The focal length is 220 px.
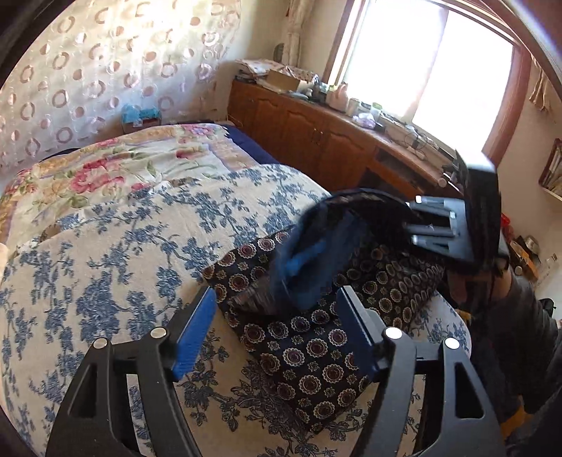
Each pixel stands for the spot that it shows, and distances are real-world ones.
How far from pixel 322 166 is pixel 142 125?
4.559ft

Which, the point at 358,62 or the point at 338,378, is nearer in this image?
the point at 338,378

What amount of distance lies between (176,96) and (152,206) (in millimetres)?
1800

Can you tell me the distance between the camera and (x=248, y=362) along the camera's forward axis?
156mm

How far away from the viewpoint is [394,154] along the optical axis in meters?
1.05

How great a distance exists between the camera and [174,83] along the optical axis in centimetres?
133.1

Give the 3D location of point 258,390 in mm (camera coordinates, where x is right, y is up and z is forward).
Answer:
(-14, -122, 141)

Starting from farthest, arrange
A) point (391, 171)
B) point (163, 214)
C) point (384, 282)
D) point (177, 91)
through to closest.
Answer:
1. point (177, 91)
2. point (391, 171)
3. point (163, 214)
4. point (384, 282)

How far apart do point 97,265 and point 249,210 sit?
0.20m

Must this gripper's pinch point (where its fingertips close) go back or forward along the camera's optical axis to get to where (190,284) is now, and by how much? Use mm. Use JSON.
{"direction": "forward", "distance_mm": 61}

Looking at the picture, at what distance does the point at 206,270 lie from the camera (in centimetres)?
18.3

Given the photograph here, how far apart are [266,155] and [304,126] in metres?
0.56

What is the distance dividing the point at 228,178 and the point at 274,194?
0.07m

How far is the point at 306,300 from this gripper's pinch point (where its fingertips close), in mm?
46

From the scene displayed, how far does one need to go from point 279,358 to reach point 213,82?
2.13 m

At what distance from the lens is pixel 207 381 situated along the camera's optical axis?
13.6 centimetres

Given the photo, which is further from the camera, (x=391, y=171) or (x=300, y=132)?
(x=300, y=132)

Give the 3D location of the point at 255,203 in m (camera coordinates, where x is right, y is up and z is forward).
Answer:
(-0.029, 0.045, 0.293)

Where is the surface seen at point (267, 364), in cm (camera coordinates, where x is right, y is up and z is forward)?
(-0.7, -9.5, 14.2)

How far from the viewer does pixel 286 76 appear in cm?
137.2

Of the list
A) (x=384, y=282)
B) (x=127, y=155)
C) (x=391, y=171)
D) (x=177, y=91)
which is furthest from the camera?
(x=177, y=91)

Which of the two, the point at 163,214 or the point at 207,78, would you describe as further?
the point at 207,78

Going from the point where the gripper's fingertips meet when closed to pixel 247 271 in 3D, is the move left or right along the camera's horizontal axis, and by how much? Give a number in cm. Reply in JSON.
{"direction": "left", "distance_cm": 2.4}

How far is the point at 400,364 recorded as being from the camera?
0.176 ft

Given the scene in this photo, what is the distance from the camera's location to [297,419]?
129 millimetres

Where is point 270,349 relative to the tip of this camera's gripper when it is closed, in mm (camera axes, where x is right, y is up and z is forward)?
(-5, -49, 16)

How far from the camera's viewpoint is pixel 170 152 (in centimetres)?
85.0
